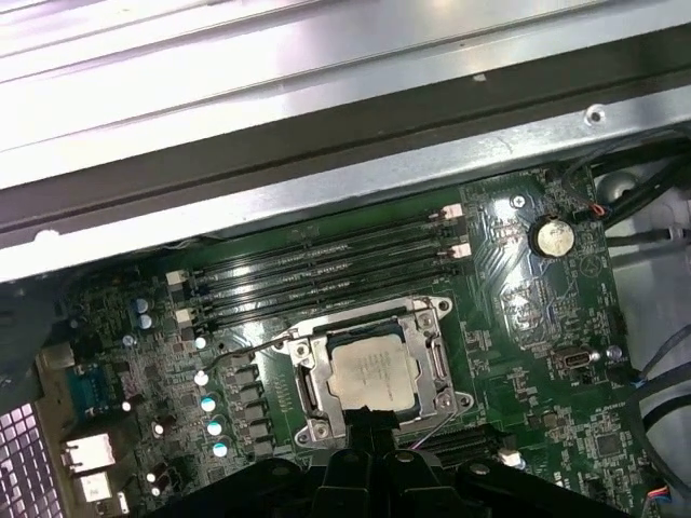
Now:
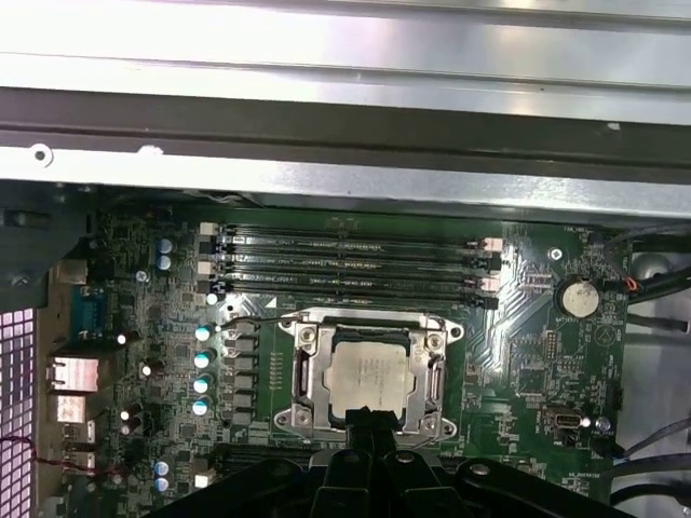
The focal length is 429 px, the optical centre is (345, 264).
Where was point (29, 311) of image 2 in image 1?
[27, 406]
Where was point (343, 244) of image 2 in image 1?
[310, 253]
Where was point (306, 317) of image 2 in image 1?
[295, 334]
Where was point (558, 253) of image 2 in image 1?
[521, 199]
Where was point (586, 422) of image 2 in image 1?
[596, 356]
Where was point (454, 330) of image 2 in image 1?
[441, 304]
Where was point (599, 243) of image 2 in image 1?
[557, 178]
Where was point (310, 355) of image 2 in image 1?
[310, 368]
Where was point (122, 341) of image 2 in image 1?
[127, 408]
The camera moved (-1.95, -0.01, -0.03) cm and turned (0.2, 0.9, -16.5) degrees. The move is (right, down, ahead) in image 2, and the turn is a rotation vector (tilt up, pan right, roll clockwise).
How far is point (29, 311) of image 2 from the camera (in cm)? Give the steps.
In image 1: (27, 406)
Lens distortion: small
With the camera's turn undone = (27, 406) rotated by (-0.2, -0.9, 16.5) degrees = (-12, 311)
Parallax in x = -12 - 29 = -41 px
Pixels from centre = -12 - 345 = -357 px
Depth = (focal length * move right - pixels from centre * move ahead) / parallax = (429 * (-1.95) - (-357) * (-0.03)) / (-41) = (-836.55 - 10.71) / (-41) = -847.26 / (-41) = 20.7 cm
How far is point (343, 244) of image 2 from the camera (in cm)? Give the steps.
In image 1: (310, 253)
Lens distortion: small
With the camera's turn undone = (310, 253) rotated by (-0.2, -0.9, 16.5) degrees = (308, 244)
Parallax in x = 308 - 343 = -35 px
Pixels from centre = 308 - 345 = -37 px
Depth = (focal length * move right - pixels from centre * move ahead) / parallax = (429 * (-1.95) - (-37) * (-0.03)) / (-35) = (-836.55 - 1.11) / (-35) = -837.66 / (-35) = 23.9 cm
